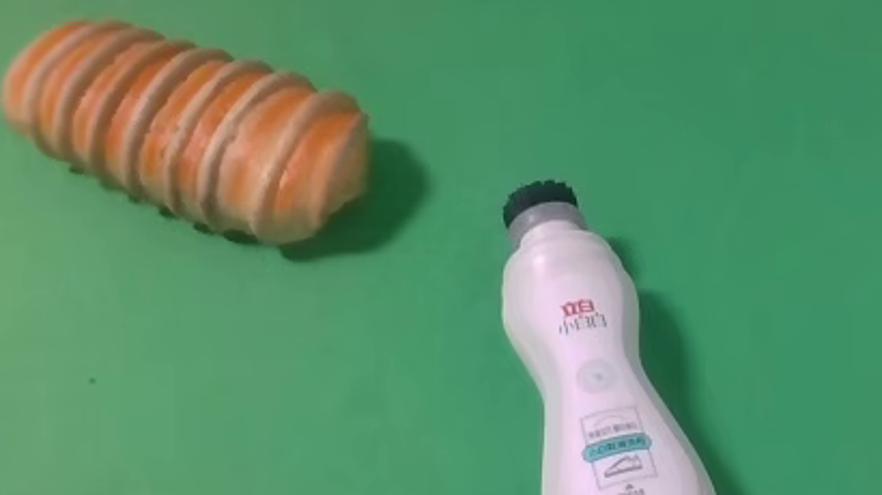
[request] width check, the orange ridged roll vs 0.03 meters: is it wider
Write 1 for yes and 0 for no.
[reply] 1
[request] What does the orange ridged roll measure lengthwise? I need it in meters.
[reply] Approx. 0.138 meters
